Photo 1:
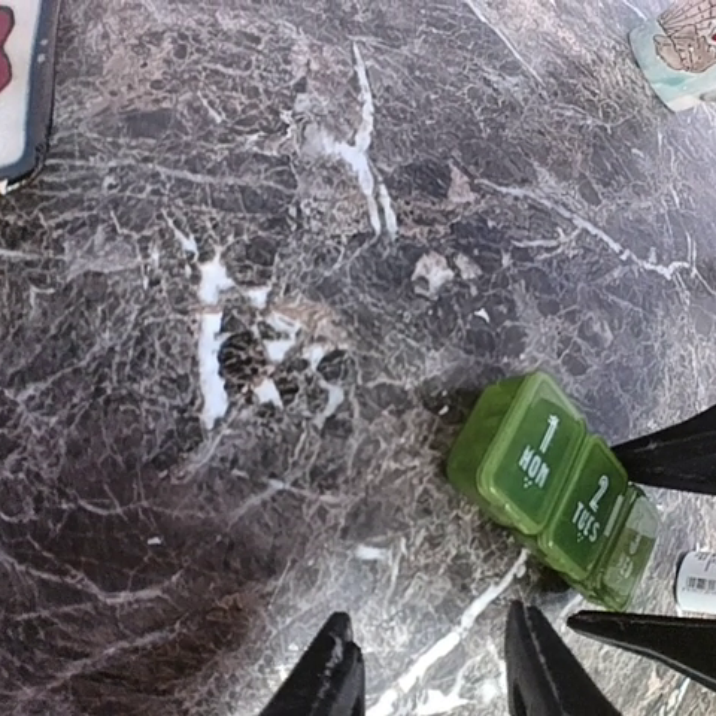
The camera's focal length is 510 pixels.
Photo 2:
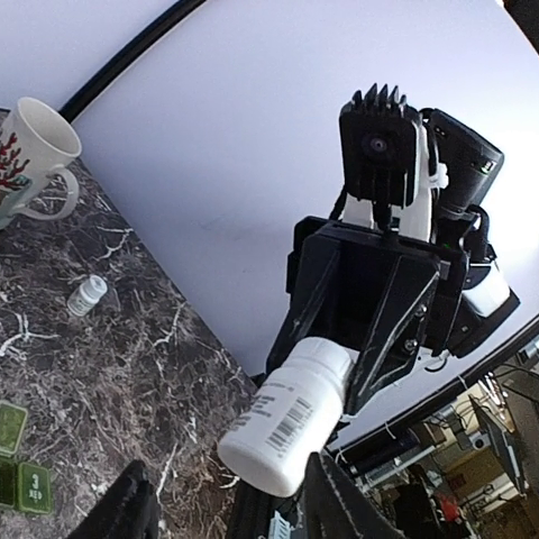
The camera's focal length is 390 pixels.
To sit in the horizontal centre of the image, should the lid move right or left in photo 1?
left

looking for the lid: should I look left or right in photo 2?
left

